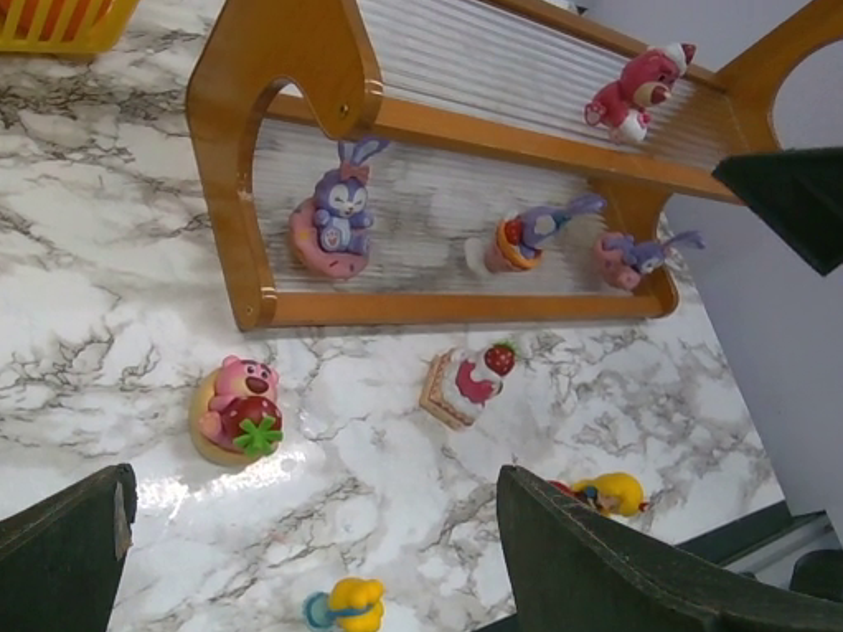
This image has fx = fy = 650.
[request] the depth at the pink toy near column 621, row 106?
1) 1.514 m
2) 2.866 m
3) 0.422 m
4) 0.799 m
[reply] 3) 0.422 m
[request] Determine how far the end effector tips are from the small yellow duck near column 353, row 606.
1) 0.101 m
2) 0.453 m
3) 0.214 m
[reply] 3) 0.214 m
[request] Tell me the sideways offset of the purple bunny near column 342, row 216 relative to the end effector. (in m)
[reply] right by 0.008 m
[request] Teleop check — nudging the hand 0.06 m forward, would it still be short of the cake toy near column 235, row 416?
1) No
2) Yes
[reply] 2) Yes
[request] Distance the end effector must still advance to come level with the purple bunny near column 342, row 216?
1) 0.138 m
2) 0.289 m
3) 0.066 m
[reply] 2) 0.289 m
[request] Left or right of the claw is the pink toy near column 621, row 106?
1) right
2) left
[reply] 1) right
